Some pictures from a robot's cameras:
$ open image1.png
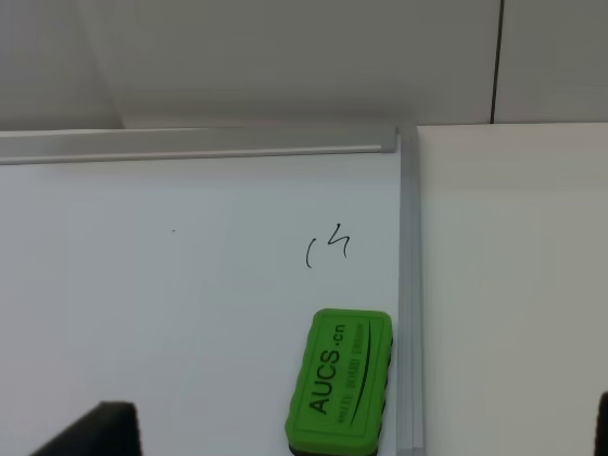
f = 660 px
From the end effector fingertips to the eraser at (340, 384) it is 30 cm.
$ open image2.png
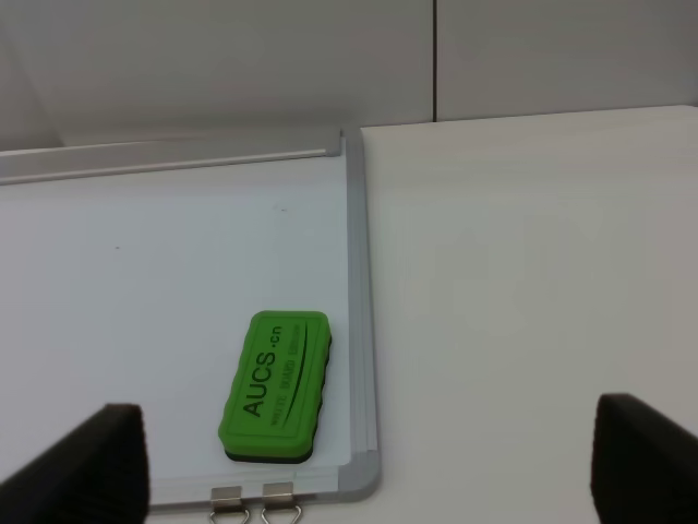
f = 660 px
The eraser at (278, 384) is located 31 cm from the end effector's fingertips.
